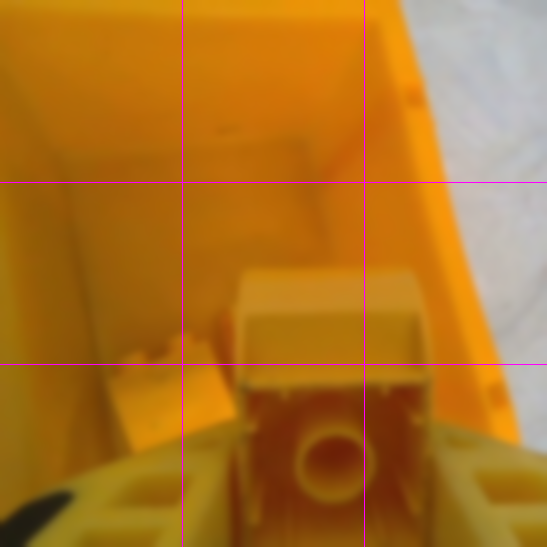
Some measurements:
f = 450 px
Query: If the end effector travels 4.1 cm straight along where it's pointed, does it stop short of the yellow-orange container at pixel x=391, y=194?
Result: Yes.
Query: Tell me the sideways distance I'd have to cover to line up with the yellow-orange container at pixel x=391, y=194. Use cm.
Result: Right: 2.0 cm.
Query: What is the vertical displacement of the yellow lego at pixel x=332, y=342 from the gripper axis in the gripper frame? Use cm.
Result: Up: 3.0 cm.
